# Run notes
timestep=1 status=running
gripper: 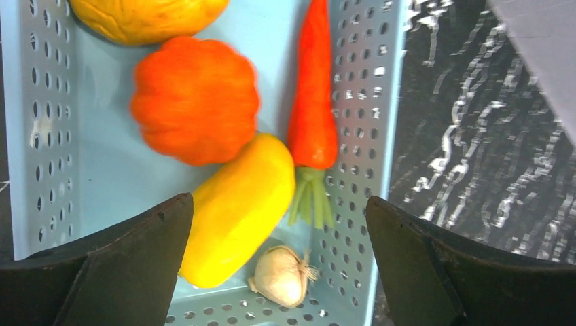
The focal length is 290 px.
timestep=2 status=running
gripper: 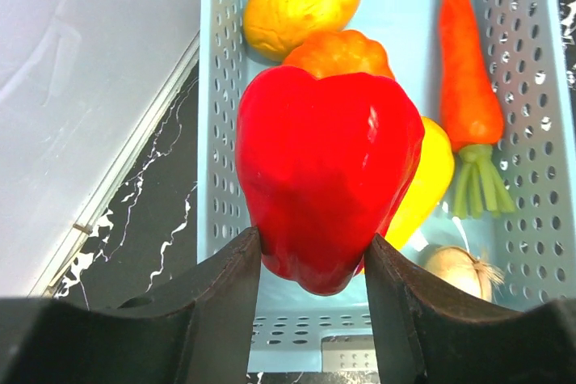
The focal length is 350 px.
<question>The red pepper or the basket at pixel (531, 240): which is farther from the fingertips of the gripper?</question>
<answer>basket</answer>
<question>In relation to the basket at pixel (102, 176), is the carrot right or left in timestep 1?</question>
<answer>right</answer>
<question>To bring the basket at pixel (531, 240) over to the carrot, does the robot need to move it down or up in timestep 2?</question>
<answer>up</answer>
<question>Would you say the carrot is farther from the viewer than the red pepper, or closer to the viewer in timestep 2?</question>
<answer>farther</answer>
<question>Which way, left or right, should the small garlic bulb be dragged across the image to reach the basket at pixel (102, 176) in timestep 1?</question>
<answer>left</answer>
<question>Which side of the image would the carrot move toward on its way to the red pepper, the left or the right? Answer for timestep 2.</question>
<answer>left</answer>
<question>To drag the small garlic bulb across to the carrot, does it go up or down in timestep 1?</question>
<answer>up</answer>
